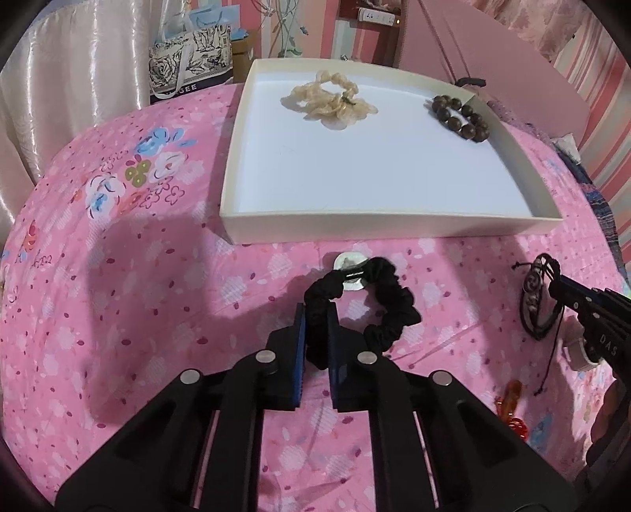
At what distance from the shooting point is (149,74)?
0.298m

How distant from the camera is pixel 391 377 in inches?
2.51

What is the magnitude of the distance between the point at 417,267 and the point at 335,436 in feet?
0.383

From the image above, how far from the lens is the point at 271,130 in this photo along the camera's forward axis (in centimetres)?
19.8

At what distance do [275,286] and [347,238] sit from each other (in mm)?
54

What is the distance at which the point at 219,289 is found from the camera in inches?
5.26

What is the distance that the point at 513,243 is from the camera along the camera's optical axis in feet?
0.568

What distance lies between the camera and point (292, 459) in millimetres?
94

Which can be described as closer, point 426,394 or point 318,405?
point 426,394

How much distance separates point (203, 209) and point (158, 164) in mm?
74

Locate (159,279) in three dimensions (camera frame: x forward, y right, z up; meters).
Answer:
(0.129, -0.097, -0.017)

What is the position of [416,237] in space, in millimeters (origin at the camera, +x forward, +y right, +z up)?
(160, 71, 10)

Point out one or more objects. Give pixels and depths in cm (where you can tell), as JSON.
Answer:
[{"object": "printed bag", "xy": [189, 67], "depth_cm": 40.2}, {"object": "brown bead bracelet", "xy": [460, 115]}, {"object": "orange clip", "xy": [510, 405]}, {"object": "white tray", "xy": [394, 226], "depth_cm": 14.4}, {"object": "cream scrunchie", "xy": [329, 100], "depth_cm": 20.2}, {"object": "black scrunchie", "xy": [378, 303], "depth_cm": 13.9}]

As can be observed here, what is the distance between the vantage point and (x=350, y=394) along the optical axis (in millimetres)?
62

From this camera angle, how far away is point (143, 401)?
9.4 centimetres

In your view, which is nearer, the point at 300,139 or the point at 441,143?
the point at 300,139

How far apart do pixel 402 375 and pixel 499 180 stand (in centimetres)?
26.4

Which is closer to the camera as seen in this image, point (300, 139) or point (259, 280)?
point (259, 280)
